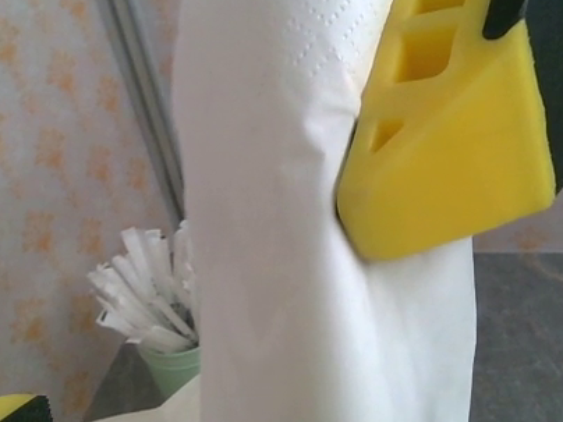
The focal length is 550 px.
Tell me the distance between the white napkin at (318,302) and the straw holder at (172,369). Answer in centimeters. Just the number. 49.1
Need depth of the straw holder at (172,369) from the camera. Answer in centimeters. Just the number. 54.2
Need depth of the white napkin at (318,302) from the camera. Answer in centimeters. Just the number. 8.6
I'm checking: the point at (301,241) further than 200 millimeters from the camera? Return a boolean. False
